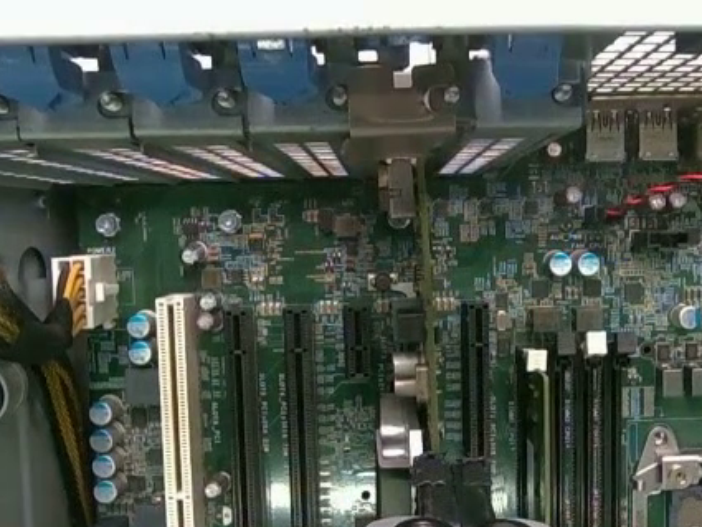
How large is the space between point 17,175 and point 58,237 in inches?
1.95

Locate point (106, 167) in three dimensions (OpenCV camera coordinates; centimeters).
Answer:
(-6.3, -2.5, 17.6)

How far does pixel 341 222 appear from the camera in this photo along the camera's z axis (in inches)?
8.96

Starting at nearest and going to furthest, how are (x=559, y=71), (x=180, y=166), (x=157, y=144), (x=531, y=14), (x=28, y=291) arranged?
1. (x=531, y=14)
2. (x=559, y=71)
3. (x=157, y=144)
4. (x=180, y=166)
5. (x=28, y=291)

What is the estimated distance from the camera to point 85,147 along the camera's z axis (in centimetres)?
13.3

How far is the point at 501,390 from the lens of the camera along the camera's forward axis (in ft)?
0.744

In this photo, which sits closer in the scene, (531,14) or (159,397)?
(531,14)

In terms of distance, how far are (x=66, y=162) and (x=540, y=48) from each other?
0.112m

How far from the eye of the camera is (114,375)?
0.234 m

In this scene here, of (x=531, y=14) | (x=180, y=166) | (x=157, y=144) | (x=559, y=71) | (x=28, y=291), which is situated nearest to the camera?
(x=531, y=14)

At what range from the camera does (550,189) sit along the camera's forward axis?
0.223 metres

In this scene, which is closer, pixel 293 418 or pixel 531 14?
pixel 531 14

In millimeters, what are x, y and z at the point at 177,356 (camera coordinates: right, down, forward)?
(-56, 30, 219)

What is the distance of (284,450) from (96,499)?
68 millimetres

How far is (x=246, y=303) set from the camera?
0.757 ft

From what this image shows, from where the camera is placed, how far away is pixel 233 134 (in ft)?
0.398

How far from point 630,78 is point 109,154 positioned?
13.2cm

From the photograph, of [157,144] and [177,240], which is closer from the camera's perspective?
[157,144]

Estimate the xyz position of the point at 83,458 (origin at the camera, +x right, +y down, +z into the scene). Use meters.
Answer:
(-0.090, 0.066, 0.229)

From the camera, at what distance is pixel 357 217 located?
228 millimetres

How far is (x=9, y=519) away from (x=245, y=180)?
0.410ft

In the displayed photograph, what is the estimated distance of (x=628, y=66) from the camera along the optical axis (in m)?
0.155

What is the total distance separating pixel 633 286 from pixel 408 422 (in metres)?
0.106
